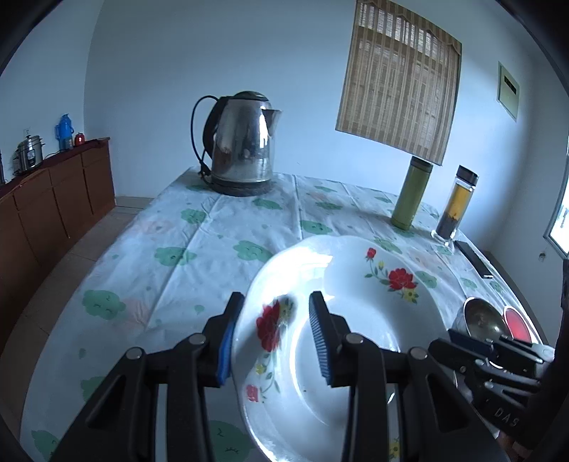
> Can you tell me which is farther away, point 177,72 or point 344,414? Answer in a sentence.
Between point 177,72 and point 344,414, the one lying at greater depth is point 177,72.
> does point 330,78 sit further than 91 centimetres away from the lens
Yes.
> What is the distance between the camera and point 333,359? Answer in a sentence.
The image puts point 333,359 at a depth of 7 centimetres.
